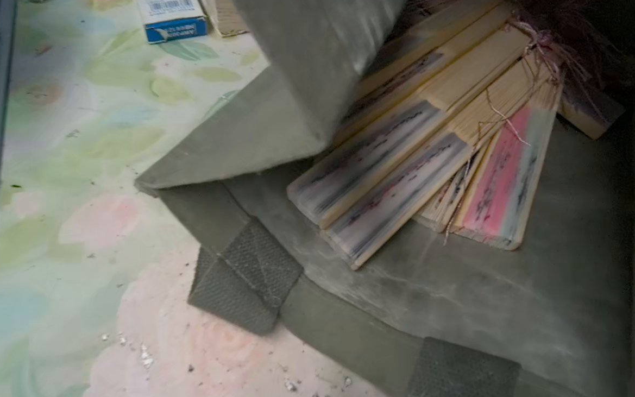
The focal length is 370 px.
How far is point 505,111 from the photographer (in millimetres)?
246

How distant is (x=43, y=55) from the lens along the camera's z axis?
269 mm

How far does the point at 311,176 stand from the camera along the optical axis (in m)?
0.198

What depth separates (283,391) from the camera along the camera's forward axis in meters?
0.169

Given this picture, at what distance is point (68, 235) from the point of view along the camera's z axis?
19.6 cm

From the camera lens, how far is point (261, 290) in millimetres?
175

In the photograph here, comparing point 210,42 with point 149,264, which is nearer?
point 149,264

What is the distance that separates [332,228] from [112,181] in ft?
0.456

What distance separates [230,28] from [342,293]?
228mm

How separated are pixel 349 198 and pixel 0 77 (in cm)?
26.4

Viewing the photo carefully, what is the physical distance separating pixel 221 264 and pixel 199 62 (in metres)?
0.182

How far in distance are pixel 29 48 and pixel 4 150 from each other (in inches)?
3.82

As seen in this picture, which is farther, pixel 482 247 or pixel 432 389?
pixel 482 247

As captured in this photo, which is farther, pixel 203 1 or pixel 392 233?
pixel 203 1

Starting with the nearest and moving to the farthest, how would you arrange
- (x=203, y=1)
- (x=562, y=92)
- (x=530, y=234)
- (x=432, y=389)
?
(x=432, y=389)
(x=530, y=234)
(x=562, y=92)
(x=203, y=1)

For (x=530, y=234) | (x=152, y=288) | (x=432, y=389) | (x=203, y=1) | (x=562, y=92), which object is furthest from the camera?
(x=203, y=1)

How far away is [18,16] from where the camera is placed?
0.950 ft

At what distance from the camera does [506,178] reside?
22.3cm

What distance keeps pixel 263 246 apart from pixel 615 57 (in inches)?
11.26

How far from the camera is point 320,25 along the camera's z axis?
0.326ft

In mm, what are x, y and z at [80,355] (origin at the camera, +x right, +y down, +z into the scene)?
(-114, 71, 165)

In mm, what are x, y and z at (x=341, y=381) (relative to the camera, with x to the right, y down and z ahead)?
(11, 83, 175)

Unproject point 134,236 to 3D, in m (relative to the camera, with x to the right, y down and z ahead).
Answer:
(-0.105, 0.021, 0.201)
